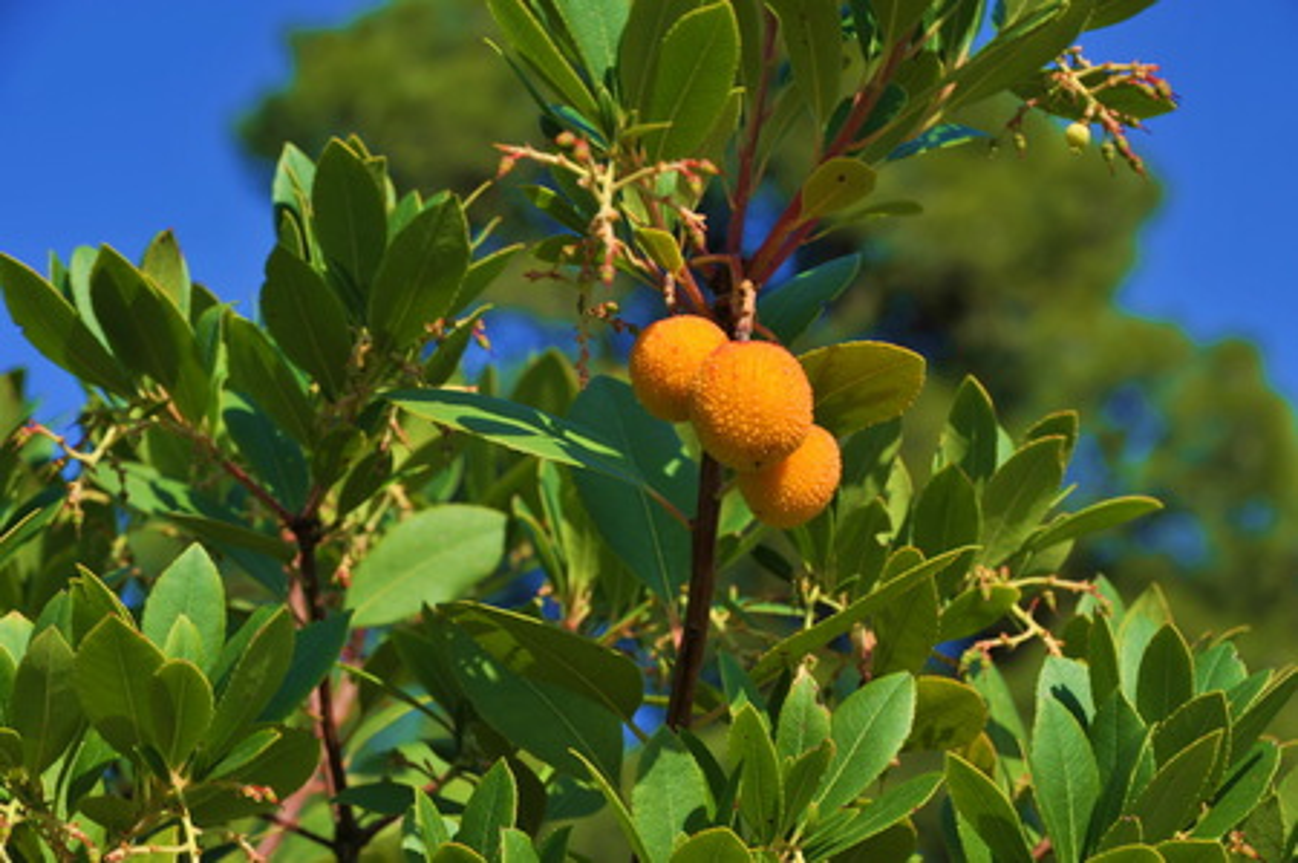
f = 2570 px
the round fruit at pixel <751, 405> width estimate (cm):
2.1
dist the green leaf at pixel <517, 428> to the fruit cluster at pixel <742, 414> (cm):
5.3
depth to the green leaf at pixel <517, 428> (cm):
44.7
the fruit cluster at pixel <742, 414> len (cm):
4.1
